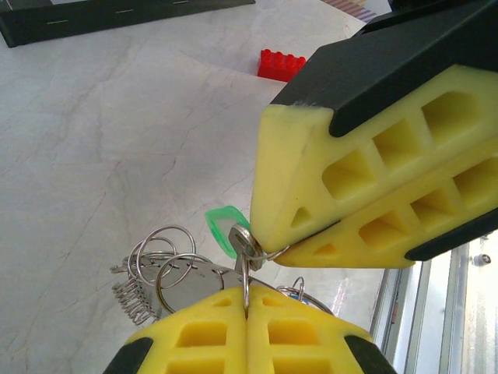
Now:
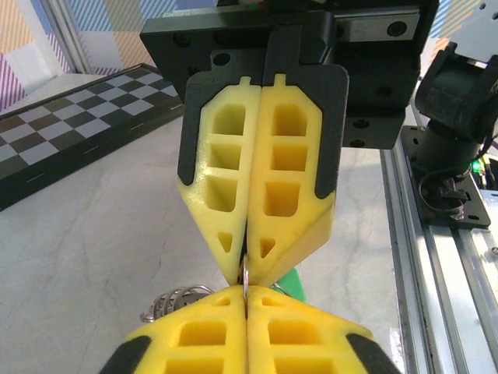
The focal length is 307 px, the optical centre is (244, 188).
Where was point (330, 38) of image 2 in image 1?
out of view
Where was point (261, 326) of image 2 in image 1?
on the gripper
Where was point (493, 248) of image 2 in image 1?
[485, 257]
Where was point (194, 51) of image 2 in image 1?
moved
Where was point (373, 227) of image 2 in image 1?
hidden
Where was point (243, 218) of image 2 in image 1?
moved
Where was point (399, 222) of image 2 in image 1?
hidden
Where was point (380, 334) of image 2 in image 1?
[358, 294]
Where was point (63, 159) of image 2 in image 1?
[92, 11]
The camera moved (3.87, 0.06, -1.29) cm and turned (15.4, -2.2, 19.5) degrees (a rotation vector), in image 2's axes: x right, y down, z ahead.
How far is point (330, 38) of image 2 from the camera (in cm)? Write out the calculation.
Match in image 1: out of view, so can't triangulate
Depth by eye: about 9.6 cm
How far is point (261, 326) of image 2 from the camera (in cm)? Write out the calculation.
Match in image 1: it moves with the camera, so can't triangulate
Depth by eye: about 6.8 cm
